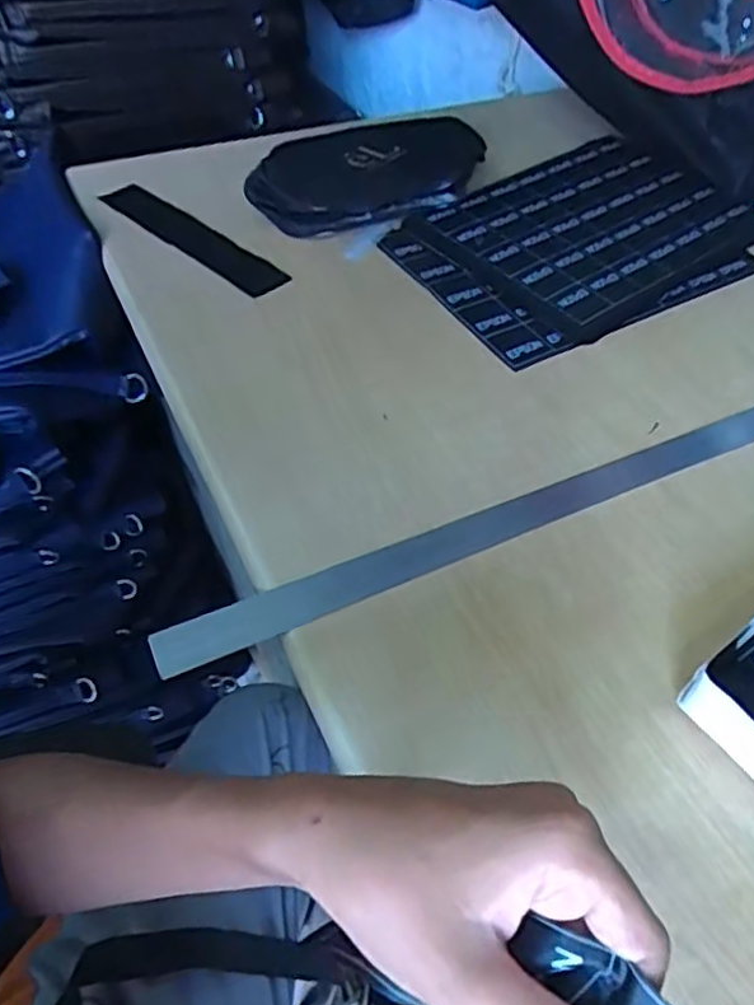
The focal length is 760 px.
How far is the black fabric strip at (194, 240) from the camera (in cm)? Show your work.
Edges: (116, 190), (277, 290)
Physical size ≈ 16.3 cm
Size in the image = sqrt((277 - 116)^2 + (290 - 190)^2) = 190 px
Depth = focal length * physical size / size in the image = 760 * 16.3 / 190 = 65.2 cm
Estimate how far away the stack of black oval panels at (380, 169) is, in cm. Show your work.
Edges: (248, 200), (486, 149)
Physical size ≈ 22.7 cm
Size in the image = sqrt((486 - 248)^2 + (200 - 149)^2) = 243 px
Depth = focal length * physical size / size in the image = 760 * 22.7 / 243 = 71.0 cm
